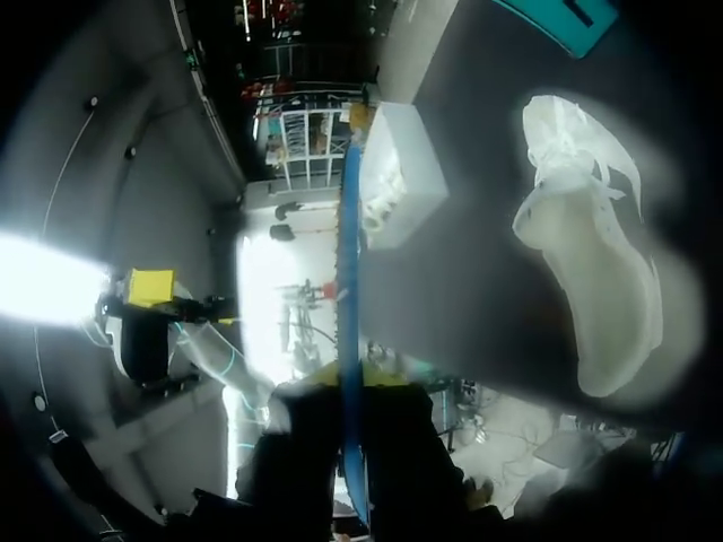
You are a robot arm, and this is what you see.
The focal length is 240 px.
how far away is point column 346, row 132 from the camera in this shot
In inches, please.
139.7 inches

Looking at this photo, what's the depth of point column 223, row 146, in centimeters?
353.4 centimeters

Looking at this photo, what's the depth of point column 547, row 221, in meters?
0.111 meters

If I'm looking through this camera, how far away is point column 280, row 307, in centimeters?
166.5 centimeters

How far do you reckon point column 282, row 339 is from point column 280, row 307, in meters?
0.241 meters

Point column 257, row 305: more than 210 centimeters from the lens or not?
yes

